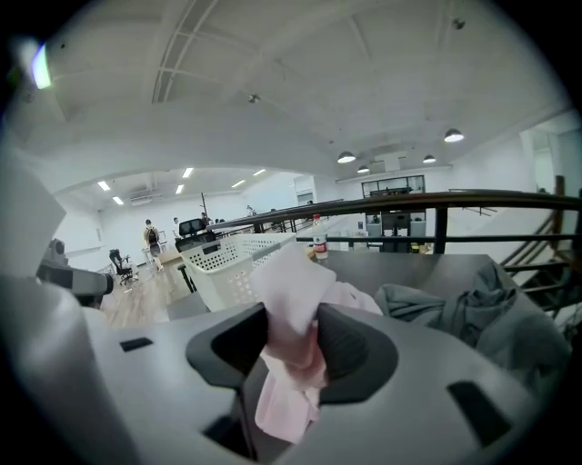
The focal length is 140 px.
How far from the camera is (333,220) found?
20.746ft

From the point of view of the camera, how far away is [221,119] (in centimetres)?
212.4

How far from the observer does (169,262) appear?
4.235ft

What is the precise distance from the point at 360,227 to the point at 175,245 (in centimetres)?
808.4

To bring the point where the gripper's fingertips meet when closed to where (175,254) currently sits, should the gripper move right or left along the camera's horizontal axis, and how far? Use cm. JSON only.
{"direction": "left", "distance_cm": 158.0}

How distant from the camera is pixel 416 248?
5.69m

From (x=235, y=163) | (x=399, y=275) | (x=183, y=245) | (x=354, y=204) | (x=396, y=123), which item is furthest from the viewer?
(x=396, y=123)

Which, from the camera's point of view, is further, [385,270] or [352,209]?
[352,209]

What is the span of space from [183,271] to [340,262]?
135.5 cm

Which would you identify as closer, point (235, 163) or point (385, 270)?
point (385, 270)

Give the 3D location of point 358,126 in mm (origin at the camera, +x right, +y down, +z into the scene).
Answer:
(2039, -3394, 3372)

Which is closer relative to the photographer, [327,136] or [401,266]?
[401,266]

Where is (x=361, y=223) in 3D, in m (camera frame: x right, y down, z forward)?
(3.912, -0.681, 7.378)

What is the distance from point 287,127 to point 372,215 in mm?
6396

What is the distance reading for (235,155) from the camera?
2.56m

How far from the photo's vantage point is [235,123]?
2.36 m

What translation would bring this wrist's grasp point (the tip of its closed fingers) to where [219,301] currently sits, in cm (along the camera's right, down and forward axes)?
(-13.1, 7.0, 12.0)

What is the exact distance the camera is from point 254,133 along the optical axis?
9.028 feet

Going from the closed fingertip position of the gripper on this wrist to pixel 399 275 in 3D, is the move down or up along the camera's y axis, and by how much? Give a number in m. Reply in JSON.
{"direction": "down", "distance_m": 0.091}

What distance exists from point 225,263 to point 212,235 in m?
1.45

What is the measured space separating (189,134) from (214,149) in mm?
540

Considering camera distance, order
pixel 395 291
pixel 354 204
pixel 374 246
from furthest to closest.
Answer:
pixel 374 246 → pixel 354 204 → pixel 395 291

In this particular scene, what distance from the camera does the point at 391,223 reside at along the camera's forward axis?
653.4 cm

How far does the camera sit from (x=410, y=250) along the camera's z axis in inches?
228.60

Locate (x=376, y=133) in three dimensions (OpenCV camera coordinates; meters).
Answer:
(2.853, -3.472, 3.619)

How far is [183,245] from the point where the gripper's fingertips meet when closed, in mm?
1888

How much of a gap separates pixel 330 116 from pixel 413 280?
14.363 feet
